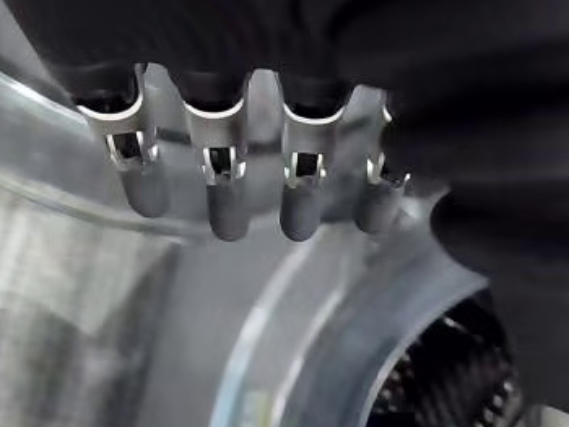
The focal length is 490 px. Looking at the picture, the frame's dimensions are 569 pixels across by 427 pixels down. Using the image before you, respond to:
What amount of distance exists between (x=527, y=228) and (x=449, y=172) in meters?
0.012

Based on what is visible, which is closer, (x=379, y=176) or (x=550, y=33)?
(x=550, y=33)

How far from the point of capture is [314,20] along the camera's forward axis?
0.073 meters

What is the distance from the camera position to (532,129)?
0.054 metres

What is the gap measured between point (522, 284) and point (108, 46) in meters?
0.081

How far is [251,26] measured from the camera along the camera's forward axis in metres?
0.080

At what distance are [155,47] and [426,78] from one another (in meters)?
0.051

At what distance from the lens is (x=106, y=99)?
0.129 m

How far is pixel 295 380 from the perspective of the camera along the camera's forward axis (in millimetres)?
319

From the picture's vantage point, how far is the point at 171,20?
84 millimetres

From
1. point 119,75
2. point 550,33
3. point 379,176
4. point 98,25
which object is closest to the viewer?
point 550,33

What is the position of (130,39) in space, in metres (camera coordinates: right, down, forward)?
(-0.026, -0.029, 0.093)

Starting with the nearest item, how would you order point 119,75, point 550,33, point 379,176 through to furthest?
point 550,33, point 119,75, point 379,176

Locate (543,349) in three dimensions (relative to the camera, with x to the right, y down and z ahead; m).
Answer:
(0.036, 0.019, 0.064)

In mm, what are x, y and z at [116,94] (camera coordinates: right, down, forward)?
(-40, -27, 127)

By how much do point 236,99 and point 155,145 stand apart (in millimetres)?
35

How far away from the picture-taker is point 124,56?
3.87 inches

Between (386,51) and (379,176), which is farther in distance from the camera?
(379,176)

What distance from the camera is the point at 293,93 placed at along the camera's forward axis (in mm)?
124

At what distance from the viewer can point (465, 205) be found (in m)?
0.068

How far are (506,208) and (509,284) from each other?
10 mm

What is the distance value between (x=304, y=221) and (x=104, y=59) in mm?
94
